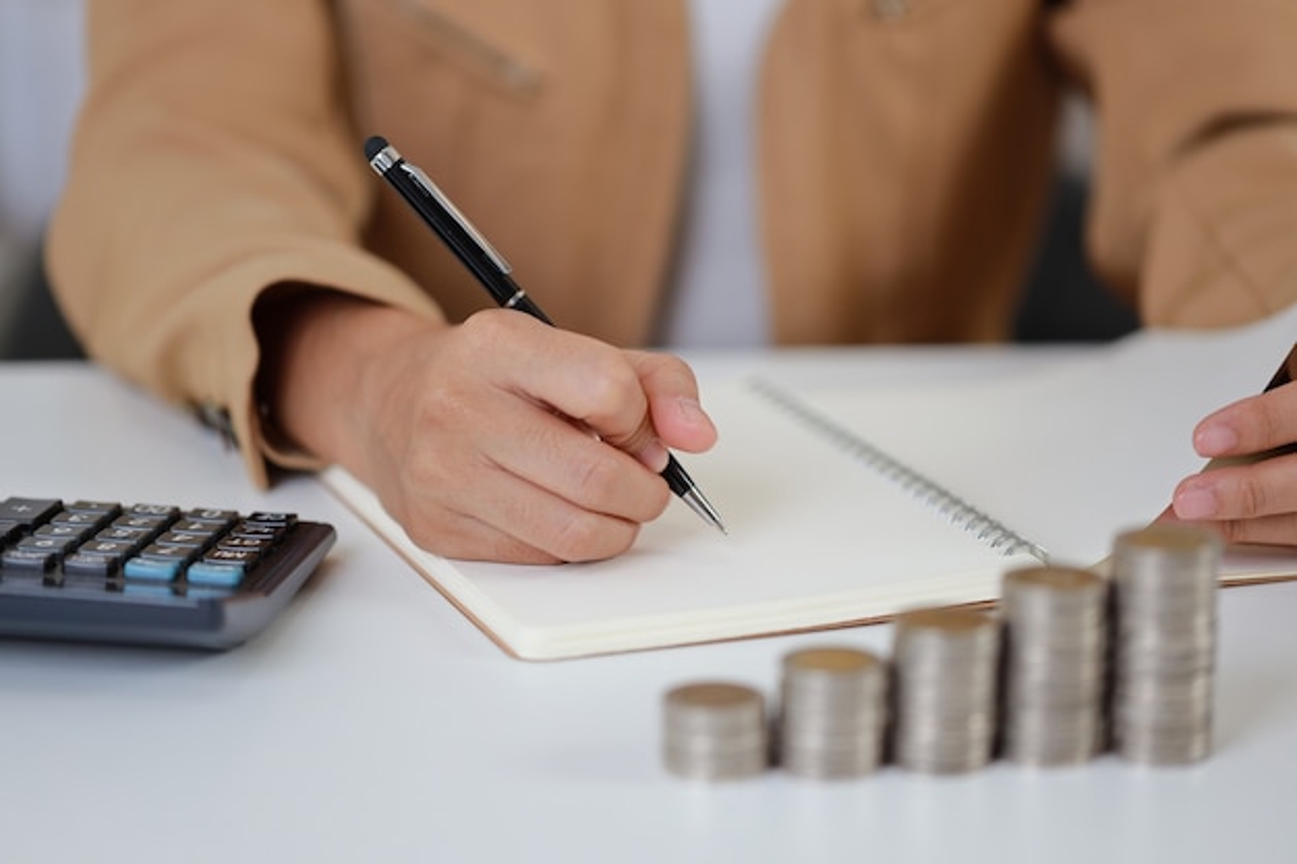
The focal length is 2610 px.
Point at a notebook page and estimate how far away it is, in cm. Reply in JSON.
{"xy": [730, 579], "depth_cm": 63.3}
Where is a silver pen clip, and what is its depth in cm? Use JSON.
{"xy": [456, 216], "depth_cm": 67.2}
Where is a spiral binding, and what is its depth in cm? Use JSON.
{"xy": [908, 477], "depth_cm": 71.2}
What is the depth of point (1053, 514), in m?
0.679
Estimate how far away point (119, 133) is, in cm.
89.3
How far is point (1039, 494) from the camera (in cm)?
69.7
